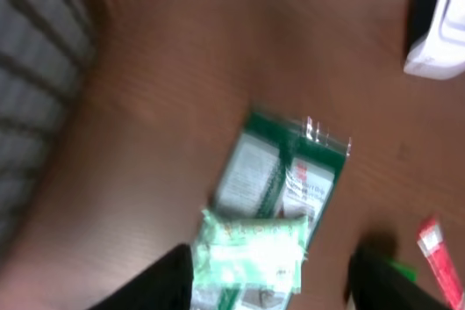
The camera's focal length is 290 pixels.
> Straight-line check: does the glare-washed red packet at (431, 241) lie within 730 millimetres of the fingertips?
yep
> Which way across the photo must the green packet at (247, 250) be dragged so that it reaches the glare-washed red packet at (431, 241)? Answer right or left.
right
> If the gripper travels 80 millimetres the way it's pointing, do its fingertips pass the point level with the green packet at (247, 250)?
nope
